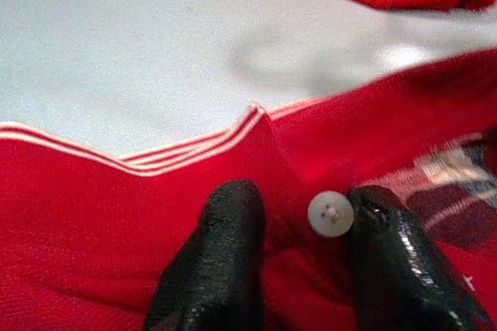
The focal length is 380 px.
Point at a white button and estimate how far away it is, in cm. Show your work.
Pixel: (331, 213)
Opposite edges: (308, 213), (353, 213)
Size in the image = 353 − 308 = 45 px
Physical size ≈ 1.0 cm
Depth = focal length × physical size / size in the image = 380 × 1.0 / 45 = 8.4 cm
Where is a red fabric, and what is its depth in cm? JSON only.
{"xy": [73, 230], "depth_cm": 9.9}
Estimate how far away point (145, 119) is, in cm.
18.3
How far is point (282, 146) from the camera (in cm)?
11.2
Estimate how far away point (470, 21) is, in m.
0.24
